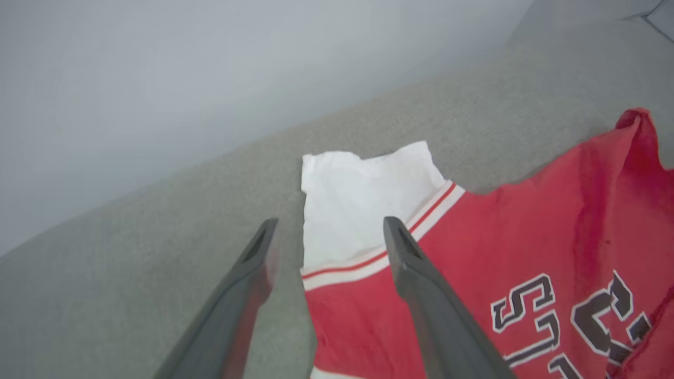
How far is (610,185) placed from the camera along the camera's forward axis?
252mm

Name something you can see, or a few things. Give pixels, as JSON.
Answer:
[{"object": "shirt", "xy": [526, 237]}]
